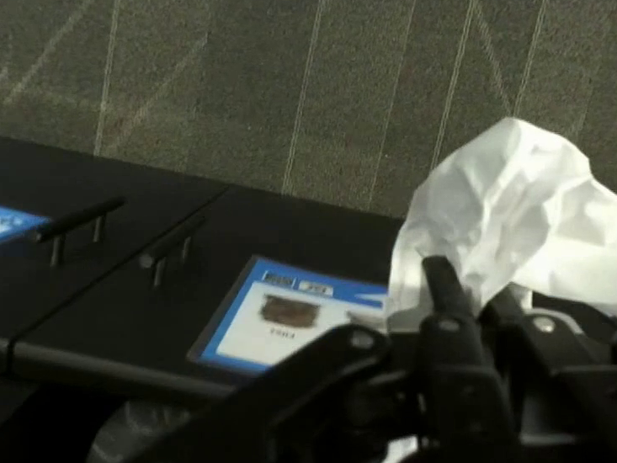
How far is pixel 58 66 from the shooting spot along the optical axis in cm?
99.5

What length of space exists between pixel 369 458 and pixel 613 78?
0.978 m

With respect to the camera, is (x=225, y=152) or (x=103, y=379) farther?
(x=225, y=152)

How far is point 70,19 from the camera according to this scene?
97.8cm

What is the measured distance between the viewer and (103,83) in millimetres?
994

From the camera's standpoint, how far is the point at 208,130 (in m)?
0.995

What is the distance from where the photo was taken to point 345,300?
1.698 ft

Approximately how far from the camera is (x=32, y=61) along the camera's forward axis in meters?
0.997

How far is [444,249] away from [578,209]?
37mm

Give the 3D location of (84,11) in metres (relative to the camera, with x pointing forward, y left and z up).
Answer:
(0.974, 0.346, 0.343)

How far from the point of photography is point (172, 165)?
1.012 metres

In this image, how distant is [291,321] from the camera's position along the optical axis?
45.3cm

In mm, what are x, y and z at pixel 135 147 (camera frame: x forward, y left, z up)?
(1011, 278, 135)

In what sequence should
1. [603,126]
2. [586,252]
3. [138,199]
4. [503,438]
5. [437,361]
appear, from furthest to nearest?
1. [603,126]
2. [138,199]
3. [586,252]
4. [437,361]
5. [503,438]

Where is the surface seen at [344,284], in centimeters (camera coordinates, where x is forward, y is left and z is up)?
(56.0, -3.3, -4.8)

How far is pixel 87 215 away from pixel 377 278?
270 millimetres

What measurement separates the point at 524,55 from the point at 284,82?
379 mm

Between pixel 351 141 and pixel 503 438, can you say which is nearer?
pixel 503 438

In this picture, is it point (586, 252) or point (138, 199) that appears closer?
point (586, 252)

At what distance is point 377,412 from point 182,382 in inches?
9.74

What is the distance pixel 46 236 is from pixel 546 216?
1.239 feet

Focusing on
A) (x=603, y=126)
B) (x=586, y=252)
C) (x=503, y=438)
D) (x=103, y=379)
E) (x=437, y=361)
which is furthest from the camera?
(x=603, y=126)

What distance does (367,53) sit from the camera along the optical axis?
952mm
